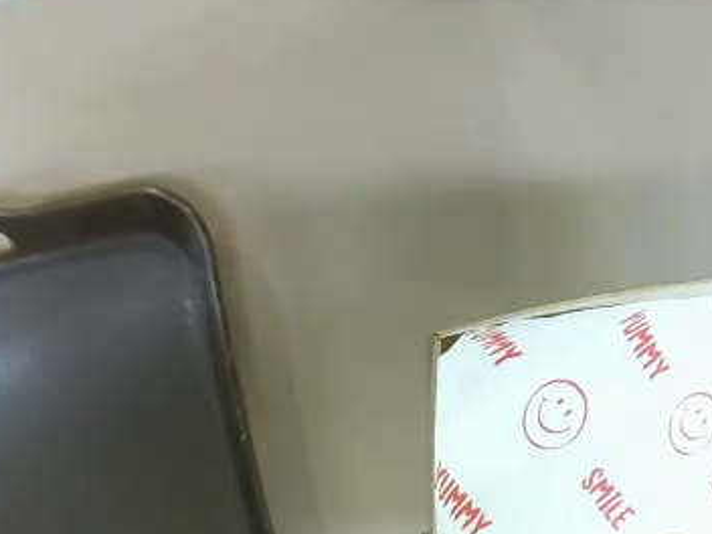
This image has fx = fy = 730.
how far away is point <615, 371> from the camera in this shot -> 15.6 centimeters
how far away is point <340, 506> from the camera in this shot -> 33.4 centimeters
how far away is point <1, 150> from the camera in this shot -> 32.0 centimeters
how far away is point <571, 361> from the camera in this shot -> 15.4 centimeters
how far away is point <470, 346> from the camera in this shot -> 14.8 centimeters
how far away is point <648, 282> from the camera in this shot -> 31.5 centimeters
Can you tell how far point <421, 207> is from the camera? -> 31.3 centimeters
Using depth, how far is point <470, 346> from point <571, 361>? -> 2.4 centimeters
